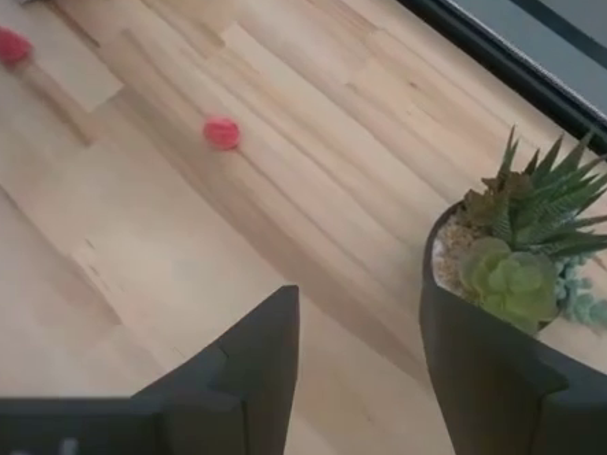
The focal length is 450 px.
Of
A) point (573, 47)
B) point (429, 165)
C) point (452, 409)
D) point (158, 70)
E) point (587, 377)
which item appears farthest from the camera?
point (573, 47)

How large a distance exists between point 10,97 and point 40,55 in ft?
0.161

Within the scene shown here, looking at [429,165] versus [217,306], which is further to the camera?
[429,165]

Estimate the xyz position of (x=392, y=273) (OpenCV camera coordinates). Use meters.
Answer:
(0.073, 0.037, 0.357)

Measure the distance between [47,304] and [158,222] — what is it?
10.4 cm

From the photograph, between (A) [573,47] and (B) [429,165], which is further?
(A) [573,47]

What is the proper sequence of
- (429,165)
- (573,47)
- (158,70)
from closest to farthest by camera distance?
(429,165) → (158,70) → (573,47)

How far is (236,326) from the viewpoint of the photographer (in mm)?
81

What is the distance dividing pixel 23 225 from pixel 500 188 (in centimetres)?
36.9

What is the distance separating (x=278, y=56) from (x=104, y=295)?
0.259m

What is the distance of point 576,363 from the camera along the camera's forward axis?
0.210 feet

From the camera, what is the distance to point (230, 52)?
419 millimetres

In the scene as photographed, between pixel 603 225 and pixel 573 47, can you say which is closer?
pixel 603 225

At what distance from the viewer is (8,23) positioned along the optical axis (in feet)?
1.409

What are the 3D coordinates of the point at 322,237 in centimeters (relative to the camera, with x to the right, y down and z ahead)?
(1.6, 0.8, 36.6)

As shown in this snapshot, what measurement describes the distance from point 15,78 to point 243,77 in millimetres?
207

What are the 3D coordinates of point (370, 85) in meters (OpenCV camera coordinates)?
(0.063, -0.132, 0.408)

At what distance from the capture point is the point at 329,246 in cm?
36.4

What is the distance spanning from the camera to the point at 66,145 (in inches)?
15.43

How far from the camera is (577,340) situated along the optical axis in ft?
1.114

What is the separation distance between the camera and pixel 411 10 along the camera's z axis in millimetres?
432

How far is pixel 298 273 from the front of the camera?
0.358 m

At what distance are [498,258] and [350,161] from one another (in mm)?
156
